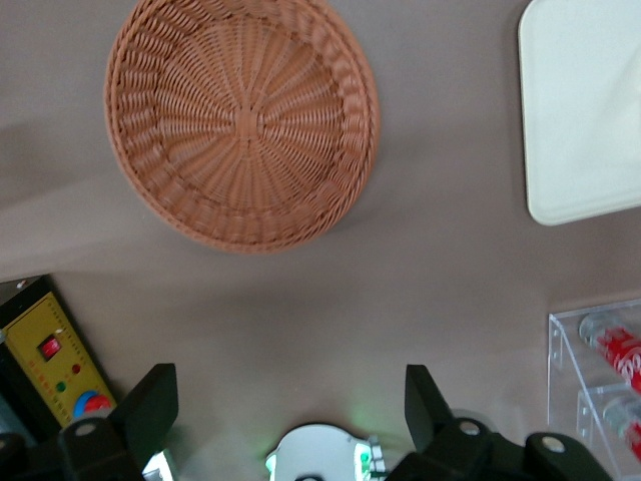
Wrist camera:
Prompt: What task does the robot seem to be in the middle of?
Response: No task is clearly under way, as the gripper is holding nothing and simply hovers over the table.

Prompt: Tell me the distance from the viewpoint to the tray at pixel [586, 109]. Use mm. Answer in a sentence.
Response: The camera is separated from the tray at pixel [586, 109] by 448mm.

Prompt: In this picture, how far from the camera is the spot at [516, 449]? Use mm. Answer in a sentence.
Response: The range from the camera to the spot at [516, 449] is 103mm.

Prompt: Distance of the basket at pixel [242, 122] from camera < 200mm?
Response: no

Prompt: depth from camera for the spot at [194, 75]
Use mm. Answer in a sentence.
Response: The z-distance from the camera to the spot at [194, 75] is 432mm.

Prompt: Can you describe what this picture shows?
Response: A robot's wrist camera looks down on a grey surface with a round woven basket, a white tray, a clear rack of red-labelled bottles, a yellow and black control box and a white device with glowing green lights.

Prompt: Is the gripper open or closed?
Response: It is open.

